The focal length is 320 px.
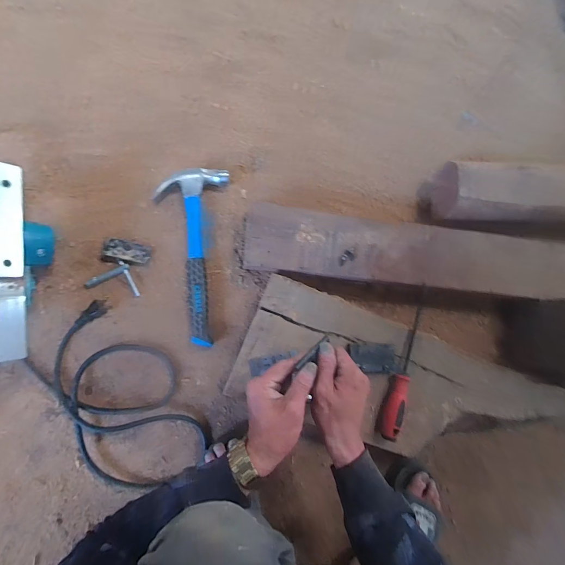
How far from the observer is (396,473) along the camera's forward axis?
58.2cm

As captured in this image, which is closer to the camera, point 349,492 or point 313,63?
point 349,492

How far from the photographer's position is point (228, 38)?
0.637m

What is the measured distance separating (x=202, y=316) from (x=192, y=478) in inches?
10.07

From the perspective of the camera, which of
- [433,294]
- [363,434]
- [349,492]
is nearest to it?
[349,492]

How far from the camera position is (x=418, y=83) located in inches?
26.02

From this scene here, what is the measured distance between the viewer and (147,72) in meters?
0.612

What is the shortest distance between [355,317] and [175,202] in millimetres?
384

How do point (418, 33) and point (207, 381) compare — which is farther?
point (418, 33)

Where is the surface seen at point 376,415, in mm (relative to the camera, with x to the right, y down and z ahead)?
(157, 221, 530)

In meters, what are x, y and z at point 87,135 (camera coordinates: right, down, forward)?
(-0.356, -0.268, 0.579)

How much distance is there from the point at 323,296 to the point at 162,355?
303mm

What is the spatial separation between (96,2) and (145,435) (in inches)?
32.54

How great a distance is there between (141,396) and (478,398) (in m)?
0.591

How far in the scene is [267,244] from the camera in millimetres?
553

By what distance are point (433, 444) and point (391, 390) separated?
0.186 metres

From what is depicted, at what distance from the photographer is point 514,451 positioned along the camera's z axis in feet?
2.028

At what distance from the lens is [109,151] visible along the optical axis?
582 mm

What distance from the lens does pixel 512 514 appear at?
62.7cm

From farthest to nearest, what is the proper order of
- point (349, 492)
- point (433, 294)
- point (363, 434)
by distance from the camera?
point (433, 294)
point (363, 434)
point (349, 492)

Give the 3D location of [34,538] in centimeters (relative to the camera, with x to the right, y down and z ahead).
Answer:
(-40.7, 41.9, 52.1)

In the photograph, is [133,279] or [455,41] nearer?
[133,279]

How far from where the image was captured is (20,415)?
1.730 feet
